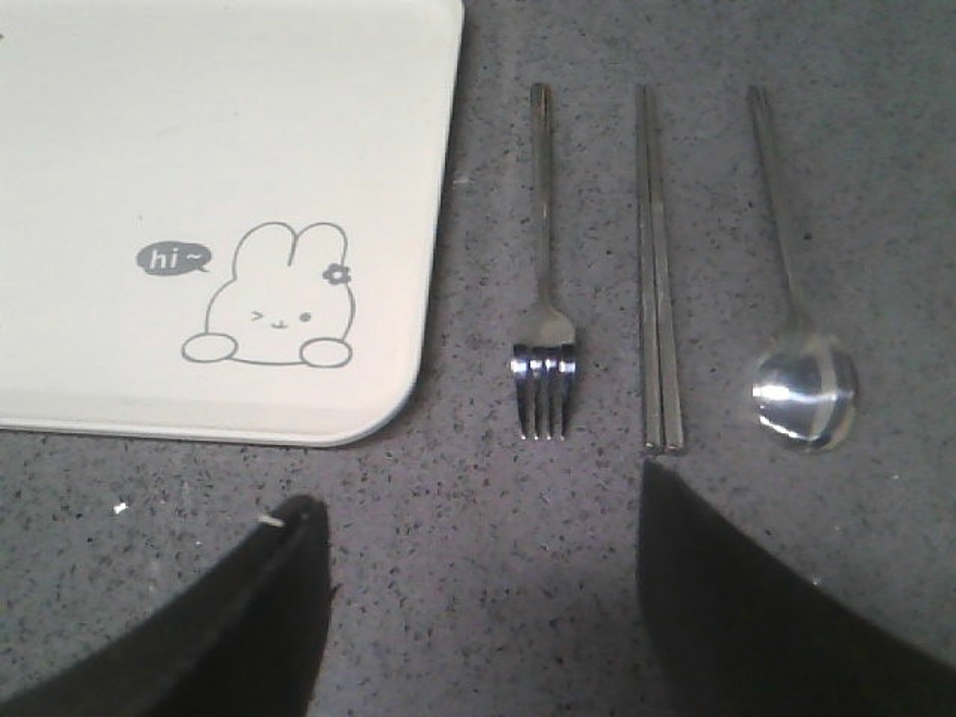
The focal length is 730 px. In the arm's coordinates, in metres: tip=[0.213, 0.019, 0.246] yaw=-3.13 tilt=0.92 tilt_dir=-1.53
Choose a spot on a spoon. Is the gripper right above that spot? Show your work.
Spoon: pixel (804, 380)
Going straight down, the gripper lands at: (510, 674)
Gap right in the picture ≈ 0.113 m
Gap up in the picture ≈ 0.099 m
Picture right, in the arm's axes = (cos(yaw), sin(yaw)) = (cos(-3.13), sin(-3.13)) = (-1.000, -0.012)
Picture up, in the arm's axes = (-sin(yaw), cos(yaw)) = (0.012, -1.000)
Move = gap right * picture right + gap up * picture up = 0.113 * (-1.000, -0.012) + 0.099 * (0.012, -1.000) = (-0.112, -0.100) m
Target = tip + move = (0.213, 0.019) + (-0.112, -0.100) = (0.101, -0.081) m
Length of the move = sqrt((-0.112)^2 + (-0.100)^2) = 0.150 m
Lined up (within 0.02 m)? 0.150 >= 0.02, so no
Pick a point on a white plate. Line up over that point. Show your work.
White plate: pixel (220, 168)
Going straight down, the gripper lands at: (510, 674)
Gap right in the picture ≈ -0.126 m
Gap up in the picture ≈ 0.215 m
Picture right, in the arm's axes = (cos(yaw), sin(yaw)) = (cos(-3.13), sin(-3.13)) = (-1.000, -0.012)
Picture up, in the arm's axes = (-sin(yaw), cos(yaw)) = (0.012, -1.000)
Move = gap right * picture right + gap up * picture up = -0.126 * (-1.000, -0.012) + 0.215 * (0.012, -1.000) = (0.129, -0.213) m
Target = tip + move = (0.213, 0.019) + (0.129, -0.213) = (0.342, -0.194) m
Length of the move = sqrt(0.129^2 + (-0.213)^2) = 0.249 m
Already lined up (within 0.02 m)? 0.249 >= 0.02, so no
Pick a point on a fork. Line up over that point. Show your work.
Fork: pixel (542, 357)
Going straight down, the gripper lands at: (510, 674)
Gap right in the picture ≈ 0.017 m
Gap up in the picture ≈ 0.111 m
Picture right, in the arm's axes = (cos(yaw), sin(yaw)) = (cos(-3.13), sin(-3.13)) = (-1.000, -0.012)
Picture up, in the arm's axes = (-sin(yaw), cos(yaw)) = (0.012, -1.000)
Move = gap right * picture right + gap up * picture up = 0.017 * (-1.000, -0.012) + 0.111 * (0.012, -1.000) = (-0.016, -0.111) m
Target = tip + move = (0.213, 0.019) + (-0.016, -0.111) = (0.197, -0.092) m
Length of the move = sqrt((-0.016)^2 + (-0.111)^2) = 0.112 m
Already lined up (within 0.02 m)? 0.112 >= 0.02, so no
